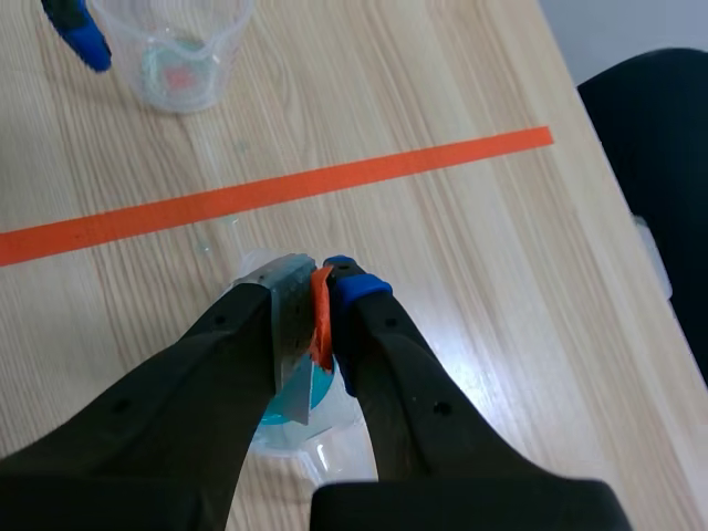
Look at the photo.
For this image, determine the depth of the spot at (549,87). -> Around 17.9 inches.
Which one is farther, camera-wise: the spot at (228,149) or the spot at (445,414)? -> Farther: the spot at (228,149)
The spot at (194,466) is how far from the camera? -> Roughly 2.8 inches from the viewpoint.
